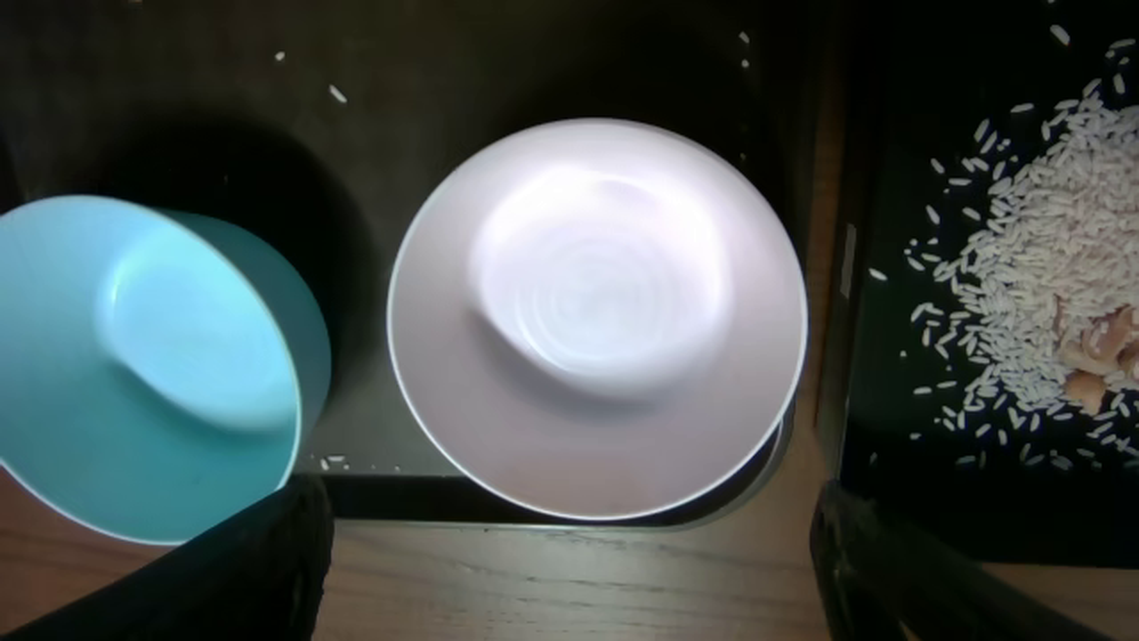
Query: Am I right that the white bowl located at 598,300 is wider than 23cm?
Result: no
